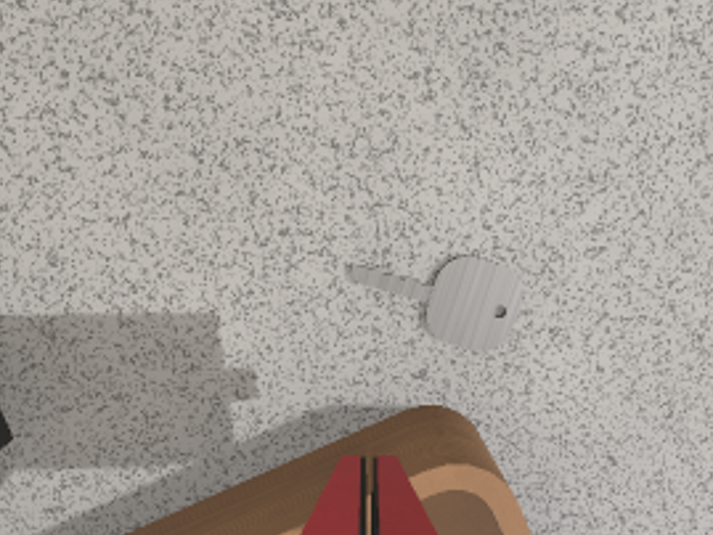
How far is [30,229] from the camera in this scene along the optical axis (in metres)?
0.200

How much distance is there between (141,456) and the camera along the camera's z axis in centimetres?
21.1

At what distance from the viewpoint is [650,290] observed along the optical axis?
8.31 inches

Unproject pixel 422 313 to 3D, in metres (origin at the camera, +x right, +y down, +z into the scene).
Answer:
(0.021, 0.016, 0.209)

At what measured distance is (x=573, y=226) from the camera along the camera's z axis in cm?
20.7

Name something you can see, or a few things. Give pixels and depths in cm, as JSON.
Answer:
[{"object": "key", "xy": [459, 300], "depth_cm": 20.5}]

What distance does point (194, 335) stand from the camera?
206mm

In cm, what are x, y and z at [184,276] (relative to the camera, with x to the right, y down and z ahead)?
(-5.2, 0.5, 20.4)

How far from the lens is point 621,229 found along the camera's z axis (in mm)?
208

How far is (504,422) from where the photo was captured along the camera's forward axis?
21.5 centimetres

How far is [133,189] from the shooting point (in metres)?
0.199
